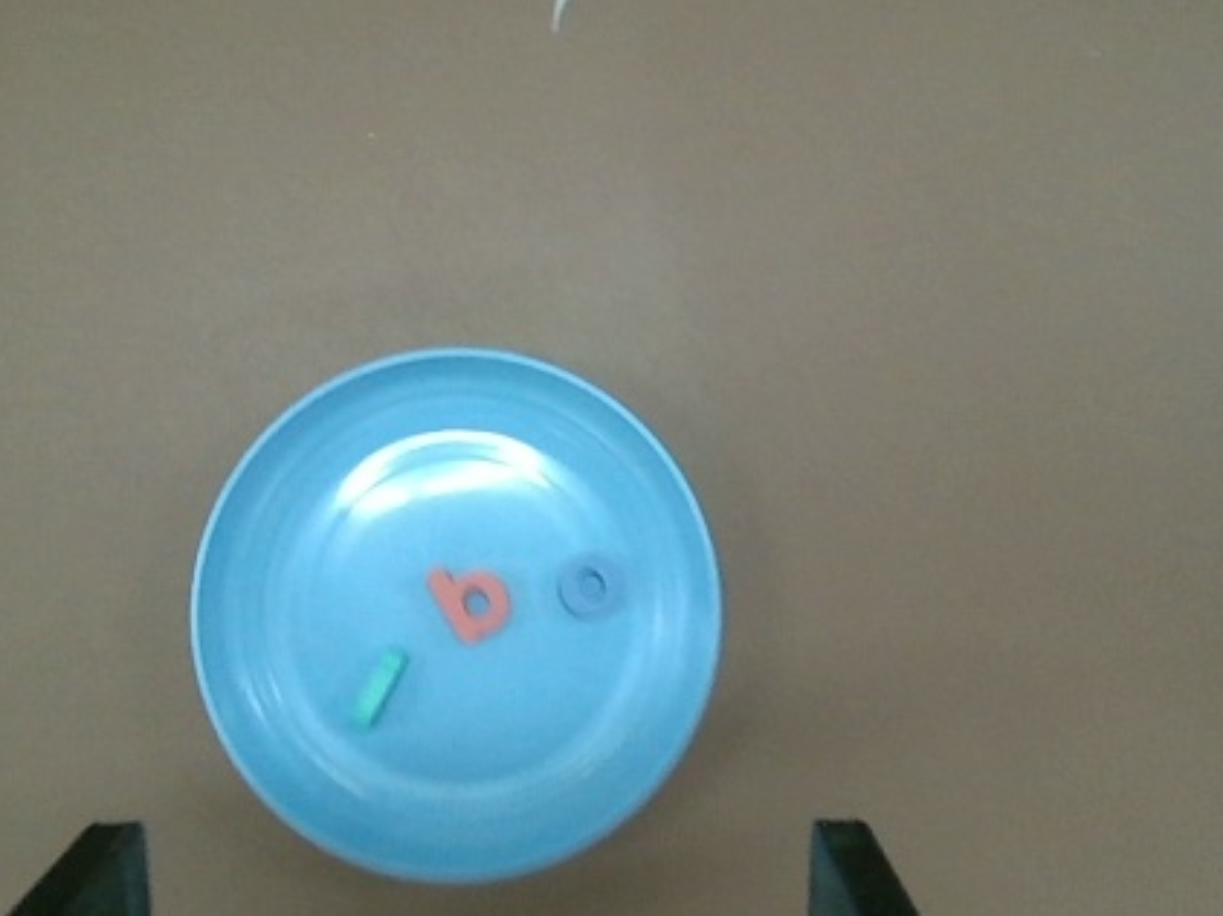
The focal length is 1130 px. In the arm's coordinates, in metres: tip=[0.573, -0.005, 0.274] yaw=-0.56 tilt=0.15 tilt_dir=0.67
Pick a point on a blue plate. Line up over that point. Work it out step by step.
Blue plate: at (459, 595)
Spot straight below the gripper: (494, 621)
Error right in the image ≈ -0.014 m
Error up in the image ≈ 0.010 m
Image right, in the arm's axes = (cos(yaw), sin(yaw)) = (cos(-0.56), sin(-0.56)) = (0.847, -0.531)
Image up, in the arm's axes = (-sin(yaw), cos(yaw)) = (0.531, 0.847)
Move = error right × image right + error up × image up = -0.014 × (0.847, -0.531) + 0.010 × (0.531, 0.847) = (-0.007, 0.016) m
Goal = tip + move = (0.573, -0.005) + (-0.007, 0.016) = (0.566, 0.011) m
Length of the move = √((-0.007)² + 0.016²) = 0.017 m
Lined up to begin with (within 0.02 m)? 0.017 < 0.02, so yes
